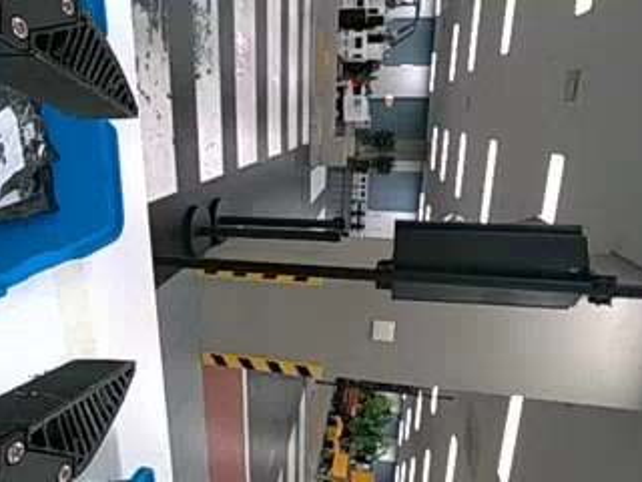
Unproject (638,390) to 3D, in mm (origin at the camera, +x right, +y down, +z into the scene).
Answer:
(1740, 822, 2479)

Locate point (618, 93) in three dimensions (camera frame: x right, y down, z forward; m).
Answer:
(2.084, -1.037, 3.152)

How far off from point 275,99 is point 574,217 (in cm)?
291.8

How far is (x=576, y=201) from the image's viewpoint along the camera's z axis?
3686mm

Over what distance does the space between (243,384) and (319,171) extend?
4777 mm

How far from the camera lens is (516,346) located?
8.242 ft

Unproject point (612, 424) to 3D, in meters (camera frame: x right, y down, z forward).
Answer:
(1.924, 1.216, 2.976)

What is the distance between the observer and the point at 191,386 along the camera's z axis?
8.951 ft

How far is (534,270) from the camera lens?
1.677 metres

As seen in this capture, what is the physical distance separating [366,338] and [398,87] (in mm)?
10850

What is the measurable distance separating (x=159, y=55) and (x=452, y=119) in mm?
8168

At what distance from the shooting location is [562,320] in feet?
8.002

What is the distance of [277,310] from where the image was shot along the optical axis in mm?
2665

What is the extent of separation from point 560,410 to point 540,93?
3124 mm

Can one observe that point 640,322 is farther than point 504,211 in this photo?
No

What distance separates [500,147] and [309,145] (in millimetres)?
2679

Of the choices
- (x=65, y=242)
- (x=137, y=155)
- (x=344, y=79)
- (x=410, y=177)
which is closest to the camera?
(x=65, y=242)

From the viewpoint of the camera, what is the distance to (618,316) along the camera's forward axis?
94.21 inches

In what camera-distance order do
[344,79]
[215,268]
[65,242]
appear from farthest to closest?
1. [344,79]
2. [215,268]
3. [65,242]

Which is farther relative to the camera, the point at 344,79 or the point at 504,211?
the point at 344,79

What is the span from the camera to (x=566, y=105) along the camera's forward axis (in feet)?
13.081

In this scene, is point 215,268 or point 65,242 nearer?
point 65,242

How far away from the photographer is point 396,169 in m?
13.190
